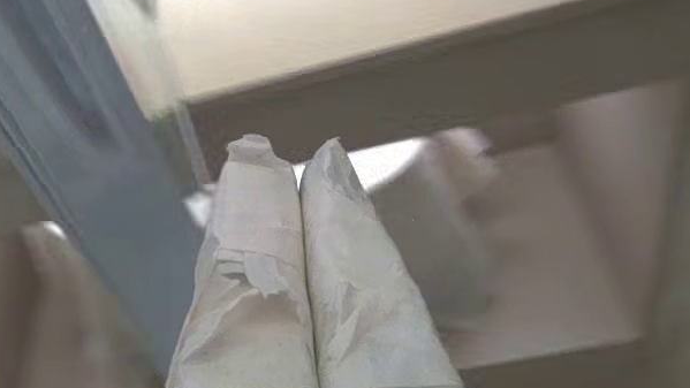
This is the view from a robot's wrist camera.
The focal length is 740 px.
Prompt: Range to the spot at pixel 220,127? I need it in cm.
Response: About 59.0 cm

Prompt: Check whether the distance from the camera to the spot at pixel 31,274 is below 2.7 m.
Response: Yes

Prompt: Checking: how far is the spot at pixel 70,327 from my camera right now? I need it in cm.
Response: About 106.4 cm

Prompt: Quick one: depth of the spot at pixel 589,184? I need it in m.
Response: About 0.988 m

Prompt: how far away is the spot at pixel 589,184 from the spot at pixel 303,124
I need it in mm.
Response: About 510 mm

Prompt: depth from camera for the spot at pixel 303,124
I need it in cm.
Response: About 60.4 cm

